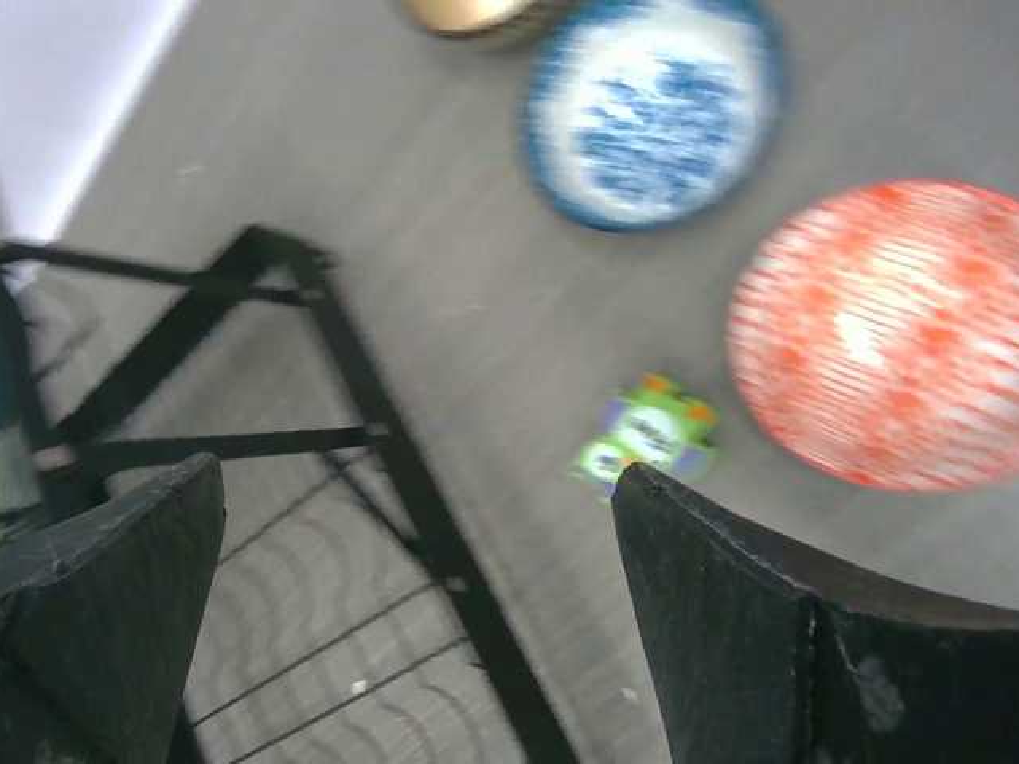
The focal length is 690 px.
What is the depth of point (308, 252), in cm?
44.6
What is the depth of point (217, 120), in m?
0.535
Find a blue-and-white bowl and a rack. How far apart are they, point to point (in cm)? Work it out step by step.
Blue-and-white bowl: at (653, 109), depth ≈ 34.6 cm
Rack: at (417, 621), depth ≈ 40.9 cm
Difference in the image plane ≈ 30.4 cm
Depth difference = 40.9 - 34.6 = 6.3 cm
Total distance = √(difference in the image plane² + depth difference²) = √(30.4² + 6.3²) = 31.0 cm
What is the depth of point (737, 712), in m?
0.090
